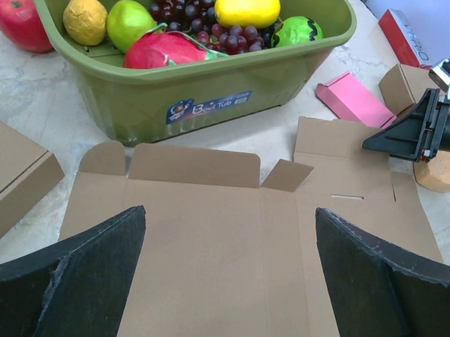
If a robot sorting these two by position mixed up its rule and ordered them right-to-left instead of left-to-right, which comes first, the yellow mango-shaped fruit at <243, 5> or the red apple at <20, 24>? Return JSON. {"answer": "the yellow mango-shaped fruit"}
Nudge the yellow mango-shaped fruit at <243, 5> a little rightward in the picture: are the green apple at <129, 20> and the yellow mango-shaped fruit at <243, 5> then further apart or closer together? Return JSON. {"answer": "further apart"}
If this photo were flipped left-to-right, would the red apple at <20, 24> appear to the left or right of the green apple at <129, 20>? Return JSON. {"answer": "right"}
